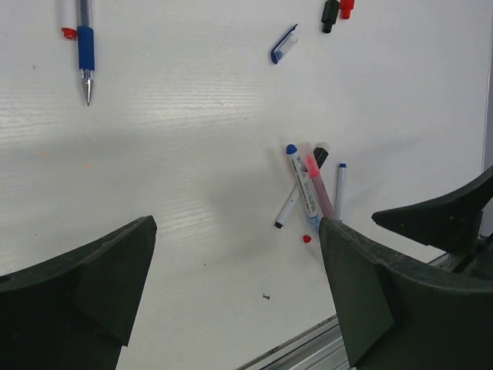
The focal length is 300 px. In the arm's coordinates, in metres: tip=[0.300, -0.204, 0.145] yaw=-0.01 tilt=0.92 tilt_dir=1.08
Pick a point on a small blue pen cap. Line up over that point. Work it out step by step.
Small blue pen cap: pixel (291, 149)
Where the gripper would land: (162, 194)
Error right in the image ≈ 0.124 m
Error up in the image ≈ 0.039 m
Image right, in the arm's axes = (cos(yaw), sin(yaw)) = (cos(-0.01), sin(-0.01)) = (1.000, -0.010)
Image up, in the arm's axes = (-sin(yaw), cos(yaw)) = (0.010, 1.000)
Move = error right × image right + error up × image up = 0.124 × (1.000, -0.010) + 0.039 × (0.010, 1.000) = (0.124, 0.038) m
Goal = tip + move = (0.300, -0.204) + (0.124, 0.038) = (0.424, -0.166) m
Distance to move = √(0.124² + 0.038²) = 0.130 m
Lined up already (within 0.02 m)? 0.130 ≥ 0.02, so no
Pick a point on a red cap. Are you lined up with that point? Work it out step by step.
Red cap: pixel (344, 13)
Where the gripper would land: (162, 194)
Error right in the image ≈ 0.210 m
Error up in the image ≈ 0.195 m
Image right, in the arm's axes = (cos(yaw), sin(yaw)) = (cos(-0.01), sin(-0.01)) = (1.000, -0.010)
Image up, in the arm's axes = (-sin(yaw), cos(yaw)) = (0.010, 1.000)
Move = error right × image right + error up × image up = 0.210 × (1.000, -0.010) + 0.195 × (0.010, 1.000) = (0.212, 0.193) m
Goal = tip + move = (0.300, -0.204) + (0.212, 0.193) = (0.512, -0.011) m
Distance to move = √(0.212² + 0.193²) = 0.287 m
Lined up (within 0.02 m)? 0.287 ≥ 0.02, so no
